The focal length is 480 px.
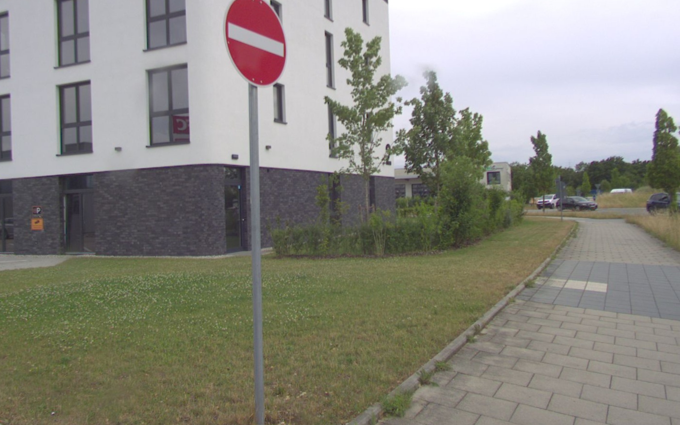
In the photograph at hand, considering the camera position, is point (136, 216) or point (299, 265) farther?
point (136, 216)

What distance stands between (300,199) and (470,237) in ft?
24.1

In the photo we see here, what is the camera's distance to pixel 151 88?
1574 cm

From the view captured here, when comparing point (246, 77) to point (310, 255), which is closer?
point (246, 77)

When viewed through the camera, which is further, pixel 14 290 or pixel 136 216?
pixel 136 216

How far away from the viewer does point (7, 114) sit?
17988 millimetres

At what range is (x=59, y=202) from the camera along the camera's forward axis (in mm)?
16732

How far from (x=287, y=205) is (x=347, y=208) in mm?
5205

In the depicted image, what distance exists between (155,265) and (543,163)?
40789 mm

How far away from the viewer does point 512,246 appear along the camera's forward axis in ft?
48.9

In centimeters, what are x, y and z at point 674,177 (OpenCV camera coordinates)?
(1684, -178, 2639)

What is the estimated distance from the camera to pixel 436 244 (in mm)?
14519

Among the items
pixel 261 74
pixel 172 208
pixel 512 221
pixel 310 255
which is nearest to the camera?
pixel 261 74

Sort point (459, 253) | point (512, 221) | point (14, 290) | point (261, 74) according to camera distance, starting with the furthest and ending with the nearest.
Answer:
point (512, 221)
point (459, 253)
point (14, 290)
point (261, 74)

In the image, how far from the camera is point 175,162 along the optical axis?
1516 cm

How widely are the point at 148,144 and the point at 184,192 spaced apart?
220 centimetres

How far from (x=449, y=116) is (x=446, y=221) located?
20.0ft

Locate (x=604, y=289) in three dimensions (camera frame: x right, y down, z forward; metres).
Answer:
(4.10, 1.16, 8.10)

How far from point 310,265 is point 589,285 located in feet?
18.5

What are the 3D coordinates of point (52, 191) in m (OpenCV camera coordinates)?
(-10.53, -0.74, 16.66)

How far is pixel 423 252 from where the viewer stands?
13.0m

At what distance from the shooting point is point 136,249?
15696mm

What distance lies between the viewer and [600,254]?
1347 cm
